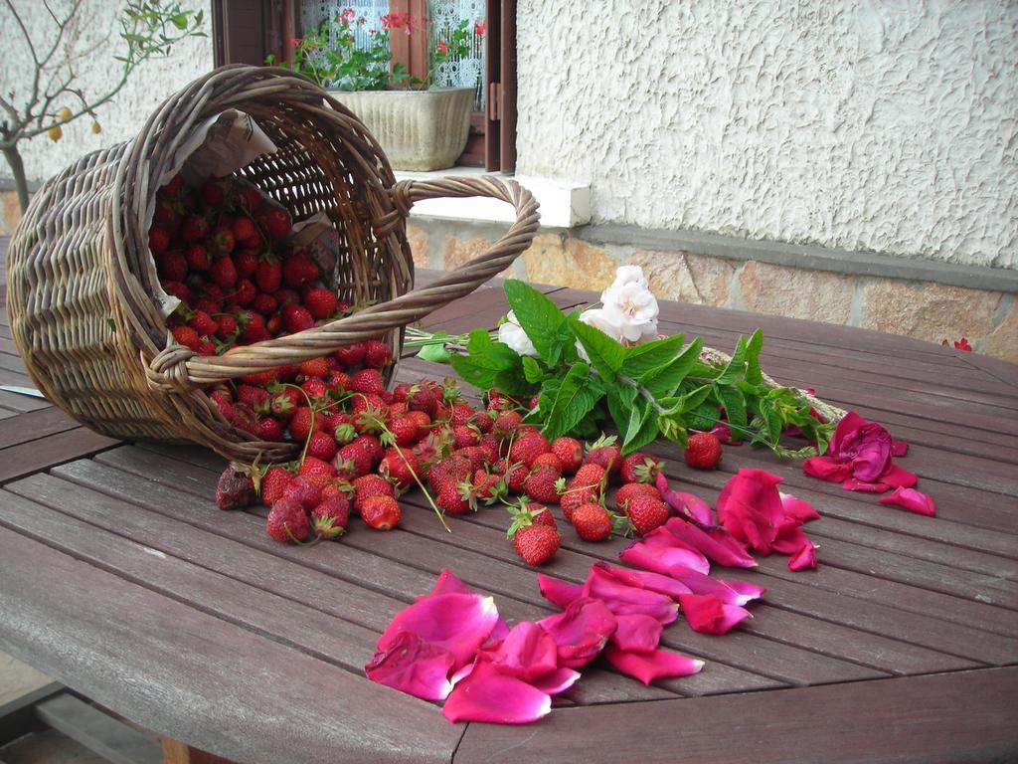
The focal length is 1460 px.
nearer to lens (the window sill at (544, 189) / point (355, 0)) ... the window sill at (544, 189)
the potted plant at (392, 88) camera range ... 13.5 feet
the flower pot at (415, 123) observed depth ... 12.6 feet
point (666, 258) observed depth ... 11.3 feet
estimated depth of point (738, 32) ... 10.6 feet
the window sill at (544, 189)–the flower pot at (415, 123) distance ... 1.6 feet
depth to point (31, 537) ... 5.9 feet
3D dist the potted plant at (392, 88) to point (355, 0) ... 0.9 feet
